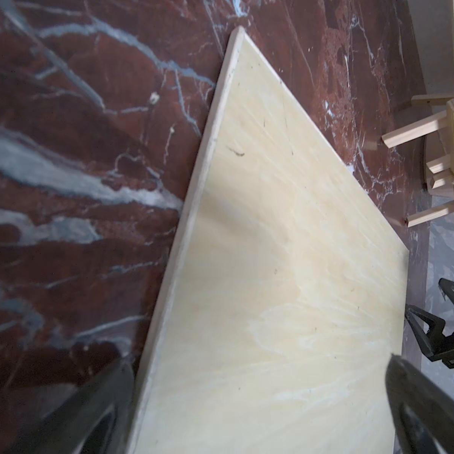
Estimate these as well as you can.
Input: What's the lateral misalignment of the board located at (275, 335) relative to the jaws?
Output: 0.4 inches to the right to line up with the board located at (275, 335).
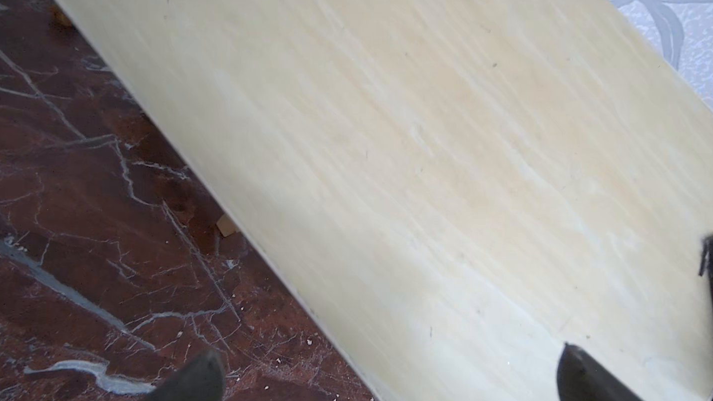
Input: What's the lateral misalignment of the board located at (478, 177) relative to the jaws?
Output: 2.1 inches to the right to line up with the board located at (478, 177).
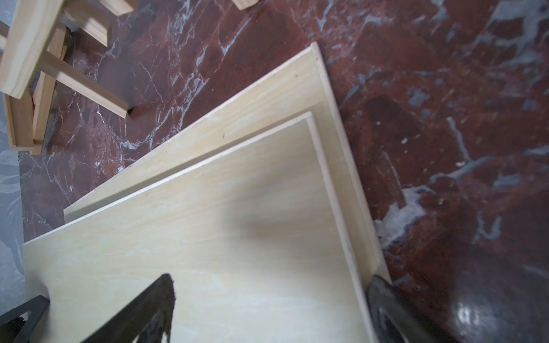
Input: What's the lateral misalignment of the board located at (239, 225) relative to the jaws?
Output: 0.8 inches to the left to line up with the board located at (239, 225).
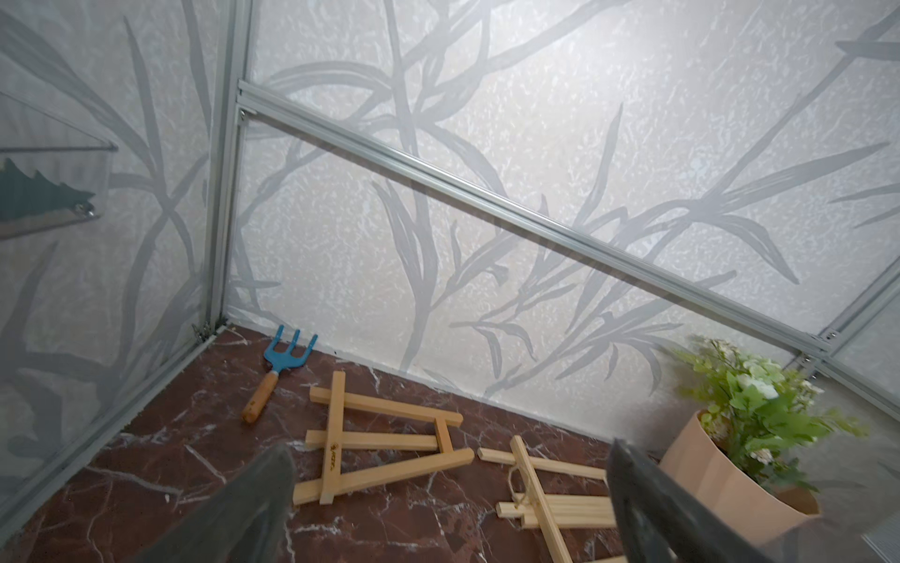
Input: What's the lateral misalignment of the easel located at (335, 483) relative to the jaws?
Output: 5.6 inches to the left to line up with the easel located at (335, 483).
